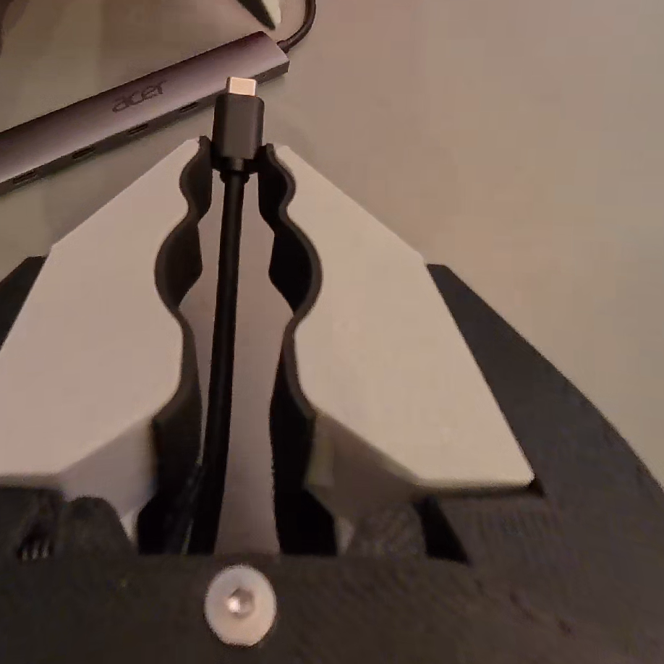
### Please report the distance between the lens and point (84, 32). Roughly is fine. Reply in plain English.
Estimated at 21 cm.

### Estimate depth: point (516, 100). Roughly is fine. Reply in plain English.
24 cm, roughly.

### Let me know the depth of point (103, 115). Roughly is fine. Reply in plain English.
It's roughly 19 cm from the lens.

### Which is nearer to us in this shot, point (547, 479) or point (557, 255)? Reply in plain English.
Looks like point (547, 479).

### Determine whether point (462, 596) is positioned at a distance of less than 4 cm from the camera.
no

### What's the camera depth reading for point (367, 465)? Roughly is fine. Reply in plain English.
I'd say 7 cm.

